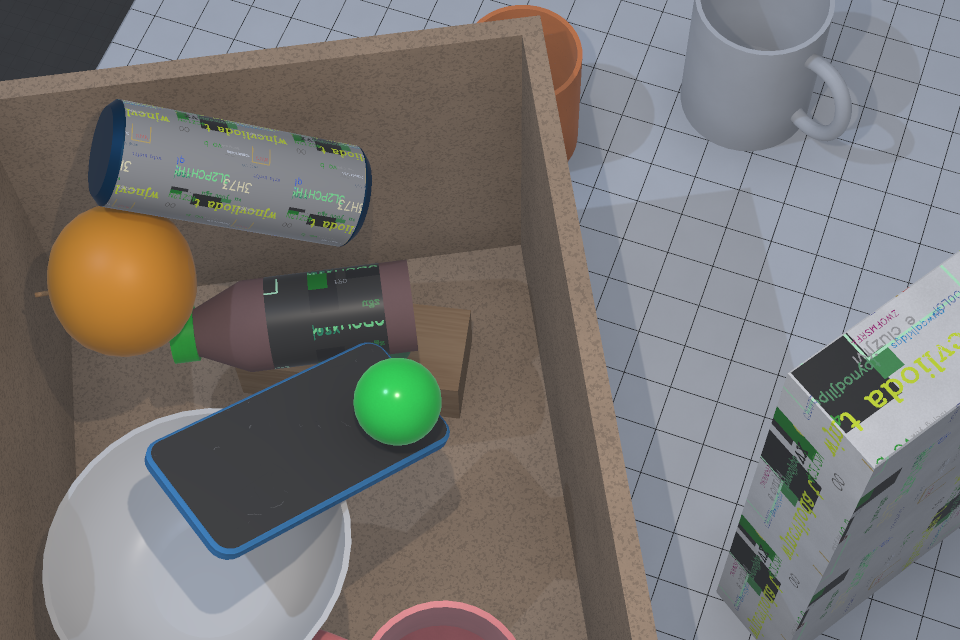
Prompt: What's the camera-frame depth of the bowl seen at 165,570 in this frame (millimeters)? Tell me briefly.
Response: 879 millimeters from the camera.

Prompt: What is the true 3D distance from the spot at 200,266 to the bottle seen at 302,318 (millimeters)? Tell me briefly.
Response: Close to 169 millimeters.

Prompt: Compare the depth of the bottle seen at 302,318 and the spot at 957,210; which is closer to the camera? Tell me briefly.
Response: Going with the bottle seen at 302,318.

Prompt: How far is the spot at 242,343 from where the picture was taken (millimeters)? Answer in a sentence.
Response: It's about 907 millimeters away.

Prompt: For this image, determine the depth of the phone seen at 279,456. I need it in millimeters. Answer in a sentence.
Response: The depth is 840 millimeters.

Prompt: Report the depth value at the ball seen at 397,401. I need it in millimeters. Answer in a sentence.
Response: It's about 833 millimeters away.

